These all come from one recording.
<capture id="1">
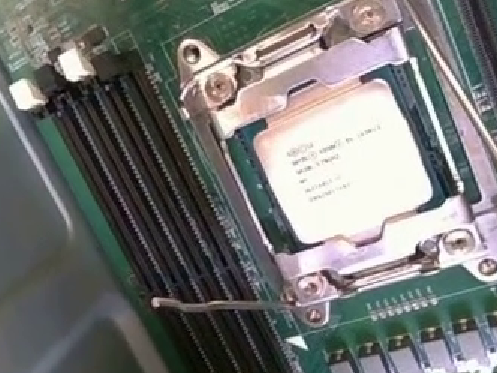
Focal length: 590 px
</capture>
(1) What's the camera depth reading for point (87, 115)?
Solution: 19.0 centimeters
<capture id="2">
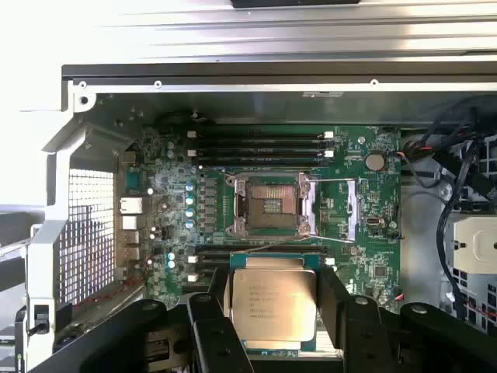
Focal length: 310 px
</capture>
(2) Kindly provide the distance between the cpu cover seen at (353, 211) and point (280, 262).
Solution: 21.9 centimeters
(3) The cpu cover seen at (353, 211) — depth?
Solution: 33.7 centimeters
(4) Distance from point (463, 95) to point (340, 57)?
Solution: 16.7 centimeters
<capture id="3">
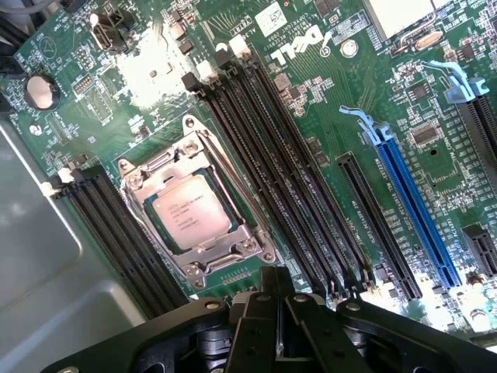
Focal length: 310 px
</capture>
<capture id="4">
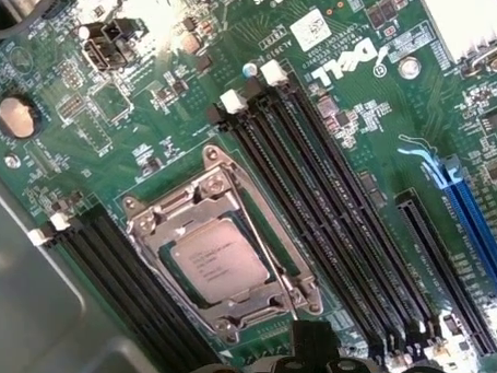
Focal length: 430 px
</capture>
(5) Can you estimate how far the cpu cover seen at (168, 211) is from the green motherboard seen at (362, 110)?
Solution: 10.4 centimeters
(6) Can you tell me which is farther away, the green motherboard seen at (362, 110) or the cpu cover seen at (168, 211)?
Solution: the cpu cover
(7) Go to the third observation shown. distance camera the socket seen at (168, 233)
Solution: 20.0 centimeters
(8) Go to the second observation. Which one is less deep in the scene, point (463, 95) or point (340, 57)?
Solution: point (463, 95)
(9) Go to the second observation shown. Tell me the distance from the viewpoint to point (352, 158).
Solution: 33.9 centimeters
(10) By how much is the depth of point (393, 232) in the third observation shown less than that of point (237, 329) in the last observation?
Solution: 6.3 centimeters
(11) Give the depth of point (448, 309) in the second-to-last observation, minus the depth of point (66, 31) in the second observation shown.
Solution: -20.5 centimeters
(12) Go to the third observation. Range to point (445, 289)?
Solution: 17.1 centimeters
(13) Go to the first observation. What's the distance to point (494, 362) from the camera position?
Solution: 19.0 centimeters
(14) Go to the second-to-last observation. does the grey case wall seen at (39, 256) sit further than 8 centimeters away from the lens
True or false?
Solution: true
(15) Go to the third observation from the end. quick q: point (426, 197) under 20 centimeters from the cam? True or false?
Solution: false
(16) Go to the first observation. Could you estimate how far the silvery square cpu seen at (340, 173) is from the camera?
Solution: 17.4 centimeters
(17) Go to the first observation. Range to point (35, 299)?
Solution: 17.4 centimeters
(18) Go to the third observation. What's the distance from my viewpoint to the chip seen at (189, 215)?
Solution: 18.7 centimeters
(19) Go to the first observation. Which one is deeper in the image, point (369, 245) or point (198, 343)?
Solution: point (198, 343)
